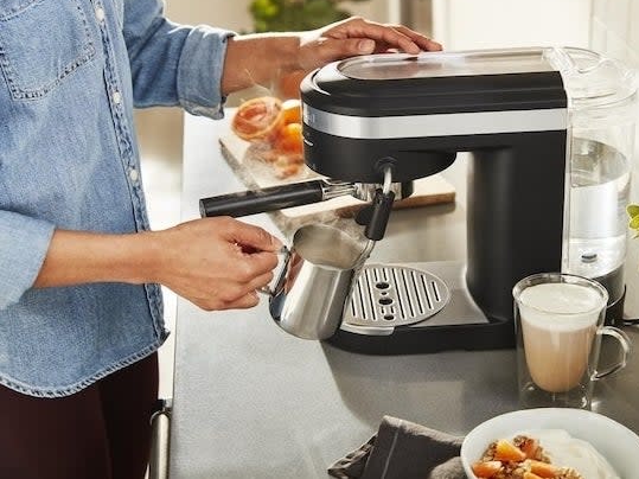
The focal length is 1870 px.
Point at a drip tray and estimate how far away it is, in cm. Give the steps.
Position in the image: (395, 297)
Endpoints: (346, 305), (448, 289)
Apparent size = √((448 − 346)² + (305 − 289)²) = 103 px
Physical size ≈ 10.0 cm
Distance = focal length × physical size ÷ apparent size = 1870 × 10.0 ÷ 103 = 181.6 cm
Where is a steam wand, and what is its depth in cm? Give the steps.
Position in the image: (378, 214)
Endpoints: (363, 262), (391, 166)
Apparent size = √((391 − 363)² + (262 − 166)²) = 100 px
Physical size ≈ 8.6 cm
Distance = focal length × physical size ÷ apparent size = 1870 × 8.6 ÷ 100 = 160.8 cm
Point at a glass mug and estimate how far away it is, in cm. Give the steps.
Position in the image: (561, 339)
Endpoints: (560, 273), (562, 406)
Apparent size = √((562 − 560)² + (406 − 273)²) = 133 px
Physical size ≈ 11.6 cm
Distance = focal length × physical size ÷ apparent size = 1870 × 11.6 ÷ 133 = 163.1 cm
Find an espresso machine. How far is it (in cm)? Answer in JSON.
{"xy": [510, 179], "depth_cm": 168.9}
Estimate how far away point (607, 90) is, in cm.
170.8
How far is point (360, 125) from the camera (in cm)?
164.5
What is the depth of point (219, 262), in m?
1.612
